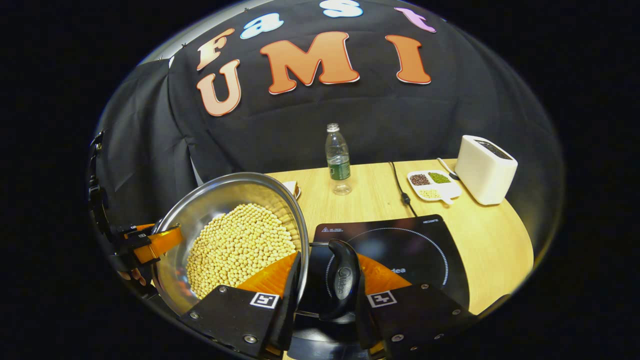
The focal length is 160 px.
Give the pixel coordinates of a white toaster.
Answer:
[484, 169]

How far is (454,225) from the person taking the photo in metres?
0.256

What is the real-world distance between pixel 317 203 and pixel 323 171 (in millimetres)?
206

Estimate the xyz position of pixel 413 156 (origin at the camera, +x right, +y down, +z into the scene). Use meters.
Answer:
(0.401, -0.137, 0.620)

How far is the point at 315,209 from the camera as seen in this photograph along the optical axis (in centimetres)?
42.5

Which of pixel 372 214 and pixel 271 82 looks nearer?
pixel 372 214

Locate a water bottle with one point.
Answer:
(338, 160)

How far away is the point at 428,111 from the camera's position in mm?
476

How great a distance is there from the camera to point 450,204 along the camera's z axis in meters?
0.310

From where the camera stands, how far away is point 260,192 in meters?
0.208

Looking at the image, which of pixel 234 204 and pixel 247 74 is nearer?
pixel 234 204

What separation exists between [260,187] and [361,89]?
52.7 cm

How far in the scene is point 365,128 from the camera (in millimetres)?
578

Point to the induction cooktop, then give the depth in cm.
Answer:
(400, 245), 22.4 cm

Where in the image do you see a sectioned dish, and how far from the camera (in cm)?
(433, 184), 38.2 cm

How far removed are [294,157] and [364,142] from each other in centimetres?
31.0

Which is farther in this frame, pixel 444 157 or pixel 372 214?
pixel 444 157

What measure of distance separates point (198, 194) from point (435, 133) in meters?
0.805

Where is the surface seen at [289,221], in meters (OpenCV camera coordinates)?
(-0.039, 0.050, 0.183)

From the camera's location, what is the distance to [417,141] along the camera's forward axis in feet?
1.874

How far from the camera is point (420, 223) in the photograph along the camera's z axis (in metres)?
0.249
